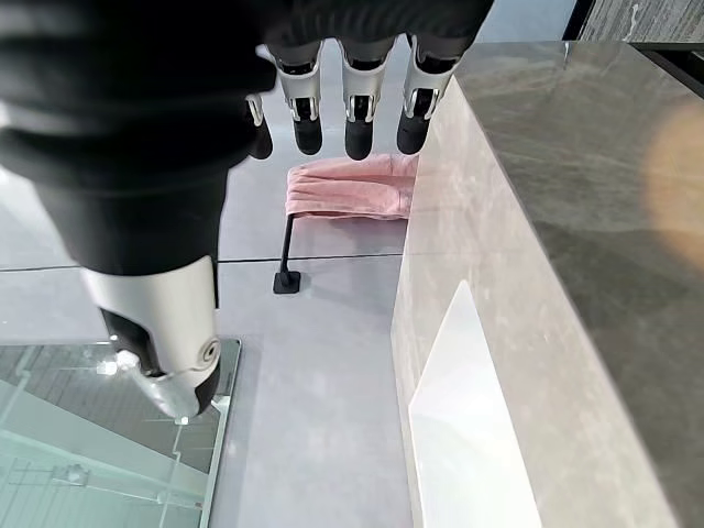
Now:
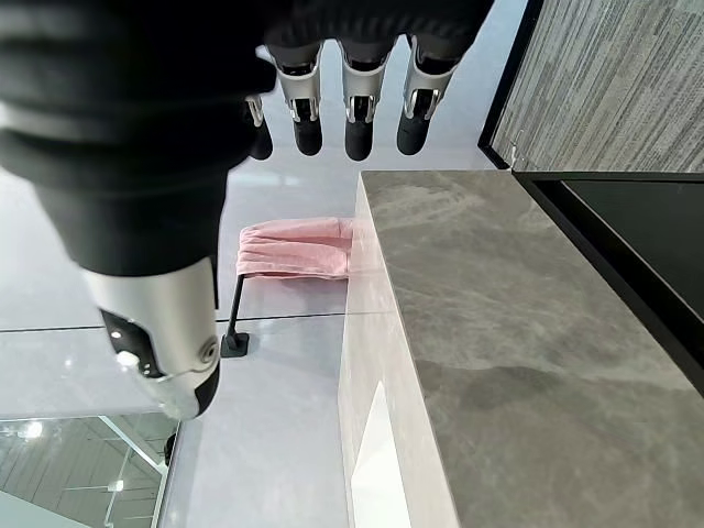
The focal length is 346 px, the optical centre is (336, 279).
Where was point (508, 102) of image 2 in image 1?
[592, 11]
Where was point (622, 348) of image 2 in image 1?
out of view
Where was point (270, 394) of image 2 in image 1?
[322, 329]
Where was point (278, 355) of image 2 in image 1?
[330, 294]
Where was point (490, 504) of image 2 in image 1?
[650, 365]
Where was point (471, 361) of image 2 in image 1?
[606, 223]
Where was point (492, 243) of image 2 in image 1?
[616, 109]
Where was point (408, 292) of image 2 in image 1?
[515, 156]
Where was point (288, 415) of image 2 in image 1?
[341, 349]
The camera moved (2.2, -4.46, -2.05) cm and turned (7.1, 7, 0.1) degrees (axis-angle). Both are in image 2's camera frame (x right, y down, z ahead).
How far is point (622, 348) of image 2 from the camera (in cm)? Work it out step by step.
Same point in image 1: out of view, so can't triangulate
Depth: about 18.4 cm
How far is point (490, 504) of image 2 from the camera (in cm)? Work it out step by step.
Same point in image 1: (650, 365)
Lens distortion: small
Corrected for the turn = (650, 365) rotated by (-7.1, -7, -0.1) degrees = (590, 401)
Parallax in y = 401 - 504 = -103 px
Pixels from centre = 401 - 279 = 122 px
Depth = (focal length * move down - pixels from centre * move ahead) / parallax = (346 * (-4.46) - 122 * (-2.05)) / (-103) = (-1543.16 - (-250.1)) / (-103) = -1293.06 / (-103) = 12.6 cm
